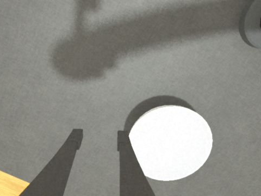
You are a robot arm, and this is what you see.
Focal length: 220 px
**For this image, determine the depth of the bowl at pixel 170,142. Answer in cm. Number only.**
43.2

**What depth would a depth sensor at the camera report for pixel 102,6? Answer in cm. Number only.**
34.6

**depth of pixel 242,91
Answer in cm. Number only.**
41.0

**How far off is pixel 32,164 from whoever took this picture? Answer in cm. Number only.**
43.6

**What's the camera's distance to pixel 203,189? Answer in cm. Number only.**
48.1

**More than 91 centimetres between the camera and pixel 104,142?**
Nope

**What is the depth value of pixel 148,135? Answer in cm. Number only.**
42.5

